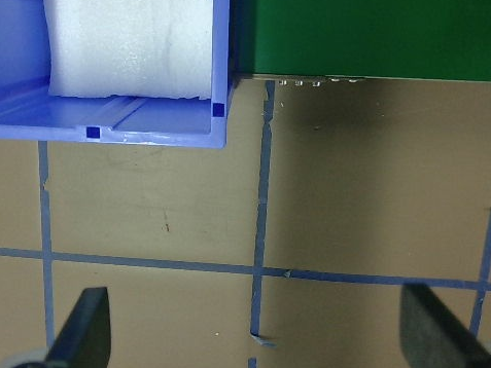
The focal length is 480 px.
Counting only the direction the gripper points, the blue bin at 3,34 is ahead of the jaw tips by 24.6 centimetres.
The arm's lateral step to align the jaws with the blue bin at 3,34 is 18.8 centimetres left.
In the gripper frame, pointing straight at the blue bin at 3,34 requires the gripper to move up.
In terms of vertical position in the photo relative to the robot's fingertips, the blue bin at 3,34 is further up.
